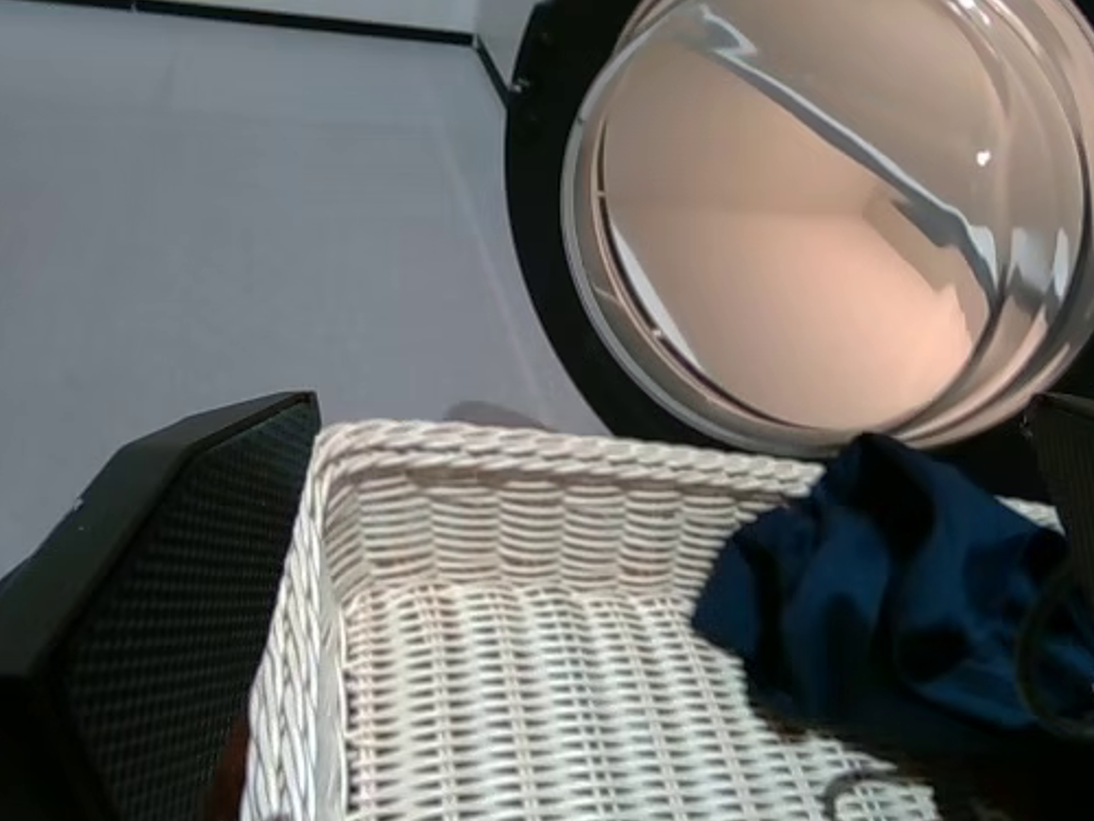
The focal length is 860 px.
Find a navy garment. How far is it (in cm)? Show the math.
Position in the image: (871, 603)
Edge pixels: (723, 547), (1019, 628)
Apparent size = sqrt((1019 - 723)^2 + (628 - 547)^2) = 307 px
True size ≈ 11.0 cm
Depth = focal length * true size / apparent size = 860 * 11.0 / 307 = 30.8 cm
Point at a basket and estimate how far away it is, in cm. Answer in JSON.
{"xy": [486, 679], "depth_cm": 29.9}
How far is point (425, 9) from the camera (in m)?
1.85
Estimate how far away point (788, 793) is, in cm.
30.5
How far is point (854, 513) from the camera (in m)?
0.34
